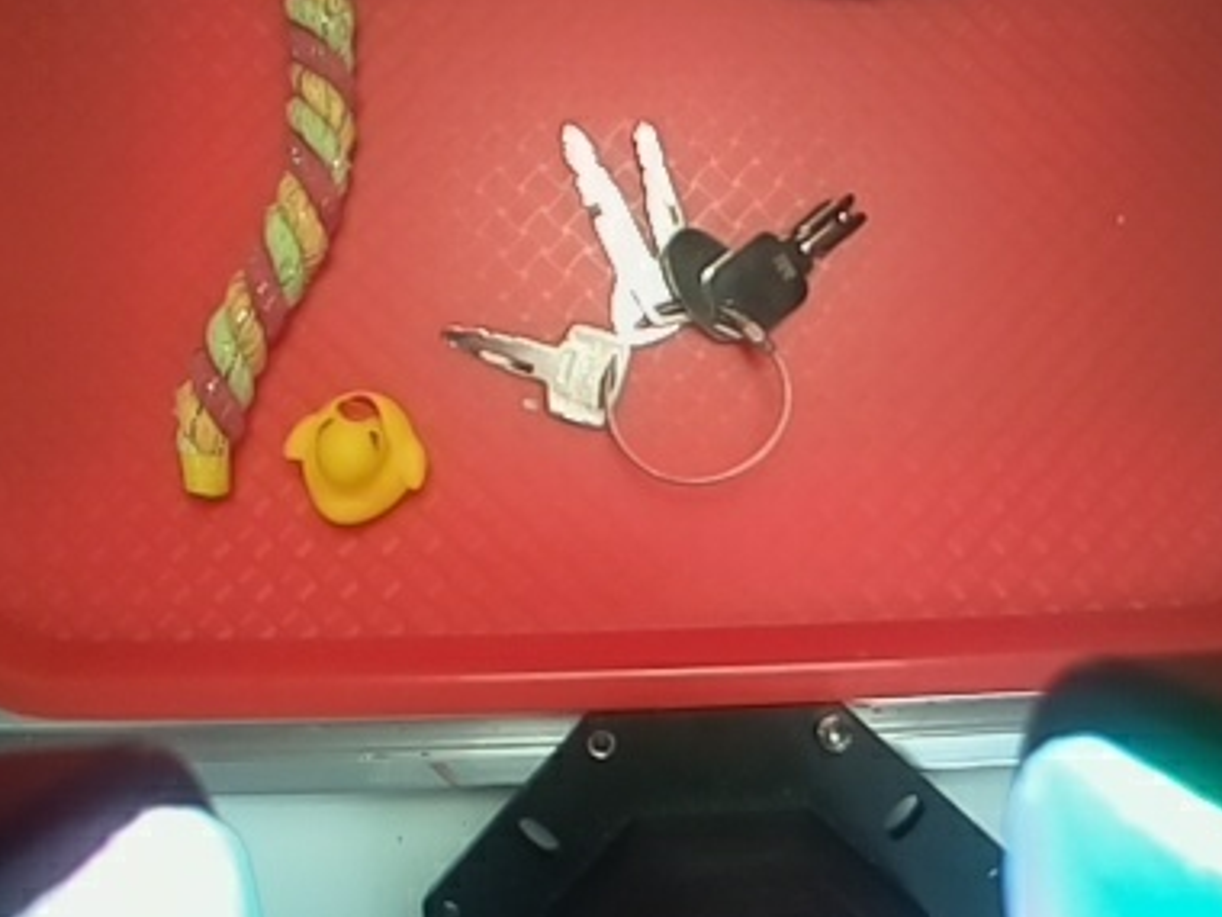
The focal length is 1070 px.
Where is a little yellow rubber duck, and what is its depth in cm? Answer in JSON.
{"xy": [355, 461], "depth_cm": 28.1}
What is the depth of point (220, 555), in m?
0.286
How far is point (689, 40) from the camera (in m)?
0.297
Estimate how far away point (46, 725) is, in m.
0.282
